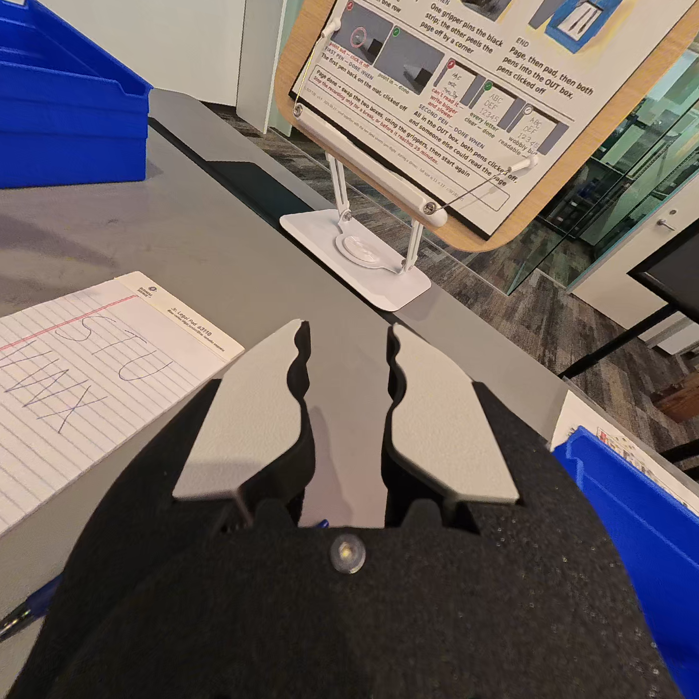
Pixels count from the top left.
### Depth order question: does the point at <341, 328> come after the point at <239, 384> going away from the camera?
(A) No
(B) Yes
(B) Yes

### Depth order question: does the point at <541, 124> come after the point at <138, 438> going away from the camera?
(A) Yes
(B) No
(A) Yes

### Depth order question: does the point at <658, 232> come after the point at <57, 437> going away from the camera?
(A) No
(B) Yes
(B) Yes

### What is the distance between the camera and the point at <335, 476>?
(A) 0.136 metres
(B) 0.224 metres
(B) 0.224 metres

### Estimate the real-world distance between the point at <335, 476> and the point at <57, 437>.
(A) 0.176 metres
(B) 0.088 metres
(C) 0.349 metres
(A) 0.176 metres

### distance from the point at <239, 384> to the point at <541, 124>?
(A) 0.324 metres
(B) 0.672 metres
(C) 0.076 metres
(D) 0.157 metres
(A) 0.324 metres

